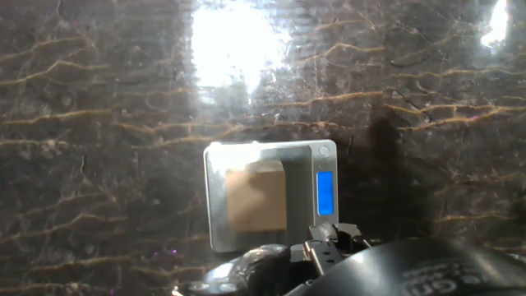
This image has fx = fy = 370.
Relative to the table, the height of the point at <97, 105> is 0 mm.
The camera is 357 mm above the table.
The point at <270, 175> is 71 mm above the table.
